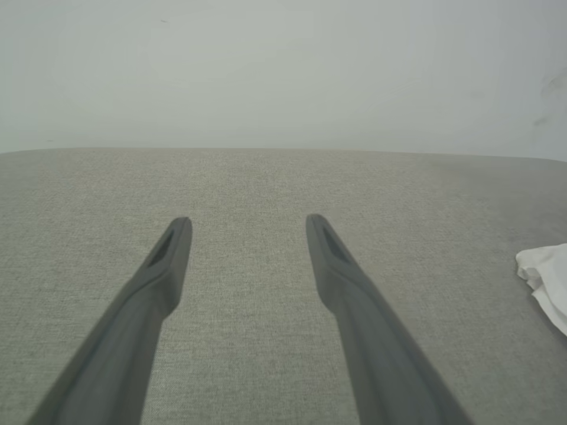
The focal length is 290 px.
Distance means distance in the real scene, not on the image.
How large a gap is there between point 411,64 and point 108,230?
61.1 centimetres

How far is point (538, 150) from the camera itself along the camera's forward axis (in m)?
0.743

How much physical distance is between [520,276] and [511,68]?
56.3 cm

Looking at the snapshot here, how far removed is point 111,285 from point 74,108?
0.503 metres

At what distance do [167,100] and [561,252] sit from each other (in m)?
0.614

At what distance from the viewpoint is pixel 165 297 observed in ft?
0.248

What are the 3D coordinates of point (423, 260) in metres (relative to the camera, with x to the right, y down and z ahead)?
(0.126, 0.043, 0.271)

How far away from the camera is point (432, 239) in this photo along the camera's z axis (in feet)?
0.968

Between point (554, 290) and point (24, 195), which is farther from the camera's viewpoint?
point (24, 195)

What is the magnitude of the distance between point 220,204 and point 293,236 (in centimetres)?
8.9

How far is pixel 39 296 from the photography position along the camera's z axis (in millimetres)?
200

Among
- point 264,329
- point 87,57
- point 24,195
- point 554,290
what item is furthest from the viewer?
point 87,57

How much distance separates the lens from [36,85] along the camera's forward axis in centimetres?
49.7

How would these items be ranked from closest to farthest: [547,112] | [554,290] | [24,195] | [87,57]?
[554,290] → [24,195] → [87,57] → [547,112]

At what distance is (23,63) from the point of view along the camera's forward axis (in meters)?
0.472

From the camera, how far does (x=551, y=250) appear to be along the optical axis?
0.277 metres

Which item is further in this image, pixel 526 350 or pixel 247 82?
pixel 247 82

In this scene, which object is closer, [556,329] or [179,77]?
[556,329]

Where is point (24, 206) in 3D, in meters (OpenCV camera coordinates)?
(-0.273, -0.006, 0.279)

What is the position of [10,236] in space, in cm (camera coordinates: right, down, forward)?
(-25.3, 2.3, 24.4)

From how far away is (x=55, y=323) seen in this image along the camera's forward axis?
0.186 metres

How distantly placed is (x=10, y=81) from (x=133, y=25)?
0.268 meters

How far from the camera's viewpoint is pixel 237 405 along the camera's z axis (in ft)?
0.549
